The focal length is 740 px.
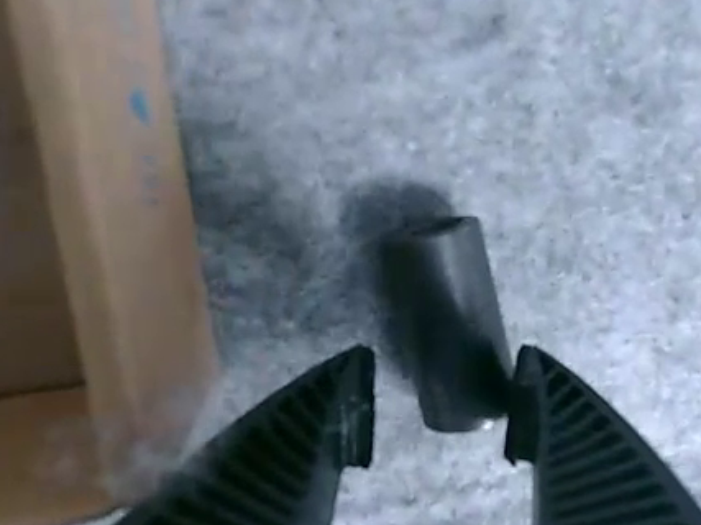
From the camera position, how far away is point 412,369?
0.474 ft

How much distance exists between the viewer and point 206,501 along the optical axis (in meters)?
0.094

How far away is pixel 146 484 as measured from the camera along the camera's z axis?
99mm

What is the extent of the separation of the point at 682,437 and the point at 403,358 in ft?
0.208

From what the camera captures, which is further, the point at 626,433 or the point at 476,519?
the point at 476,519

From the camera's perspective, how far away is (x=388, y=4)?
14.3 centimetres

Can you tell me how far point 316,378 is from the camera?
0.117m

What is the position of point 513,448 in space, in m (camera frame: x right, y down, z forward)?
(0.026, 0.030, 0.118)

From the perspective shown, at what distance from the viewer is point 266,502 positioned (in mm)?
94

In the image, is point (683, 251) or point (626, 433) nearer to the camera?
point (626, 433)

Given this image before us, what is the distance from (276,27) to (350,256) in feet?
0.156

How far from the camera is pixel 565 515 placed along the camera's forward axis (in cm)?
8.9

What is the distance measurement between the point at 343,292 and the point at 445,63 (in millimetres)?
51

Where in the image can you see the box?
(92, 166)

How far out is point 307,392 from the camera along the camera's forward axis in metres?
0.115

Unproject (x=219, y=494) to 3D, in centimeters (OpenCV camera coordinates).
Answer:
(-1.6, 2.8, 9.4)
